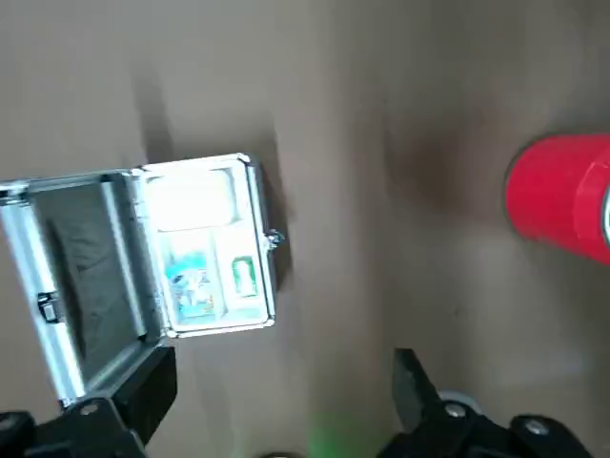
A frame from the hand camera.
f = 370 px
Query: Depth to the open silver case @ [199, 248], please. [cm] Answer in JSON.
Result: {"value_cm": 54.0}
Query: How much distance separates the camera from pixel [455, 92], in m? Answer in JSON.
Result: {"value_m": 0.598}
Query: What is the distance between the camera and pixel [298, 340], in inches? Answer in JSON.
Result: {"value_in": 26.7}
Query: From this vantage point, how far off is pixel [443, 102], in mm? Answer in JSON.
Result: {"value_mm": 601}
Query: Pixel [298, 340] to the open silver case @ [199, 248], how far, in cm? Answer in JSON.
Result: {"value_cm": 26.3}
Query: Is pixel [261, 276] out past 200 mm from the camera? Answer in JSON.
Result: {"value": true}
